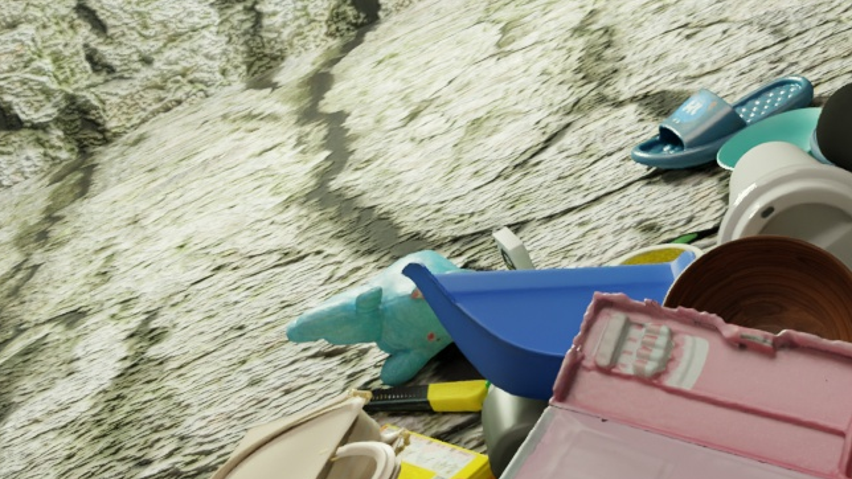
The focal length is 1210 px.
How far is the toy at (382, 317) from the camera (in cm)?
112.9
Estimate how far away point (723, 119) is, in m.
1.287
